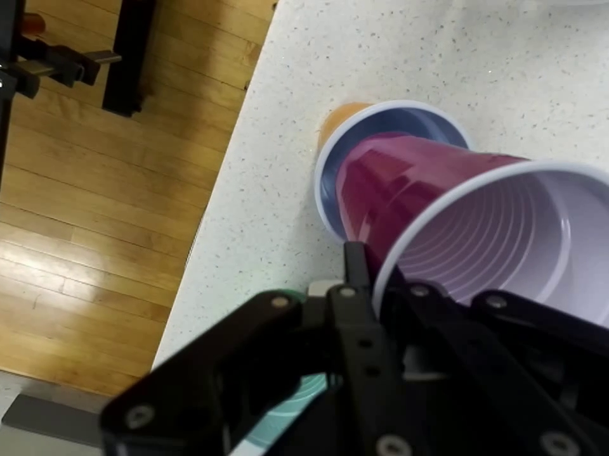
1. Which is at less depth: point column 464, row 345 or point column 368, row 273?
Point column 464, row 345 is nearer the lens.
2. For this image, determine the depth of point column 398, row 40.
That's 354 mm.
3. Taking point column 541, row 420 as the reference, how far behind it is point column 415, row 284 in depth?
It's 59 mm farther away.
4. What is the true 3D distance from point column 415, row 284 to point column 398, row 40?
Somewhere around 273 mm.
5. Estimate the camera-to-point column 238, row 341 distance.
Looks like 106 mm.
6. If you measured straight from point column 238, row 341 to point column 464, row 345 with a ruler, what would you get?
The distance is about 49 mm.
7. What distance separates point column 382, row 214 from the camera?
It's 164 mm away.
